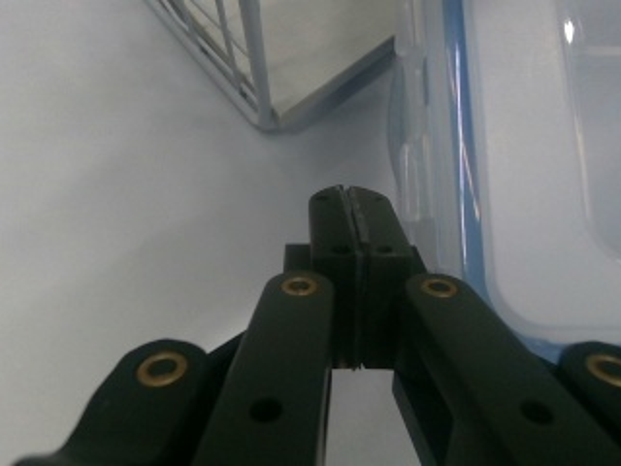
Tell me the distance from the camera to point x=546, y=265. (in cm) Roughly is fine. Spell it out.
Fifteen centimetres.
What depth would a depth sensor at the camera report for point x=381, y=294 (cm)? Roughly is fine. Spell it out.
Nine centimetres.
Check whether point x=8, y=49 lies at a greater depth than point x=41, y=317. Return a boolean.
True
Which is nearer to us in this shot, point x=146, y=253 or point x=592, y=92?
Point x=146, y=253.
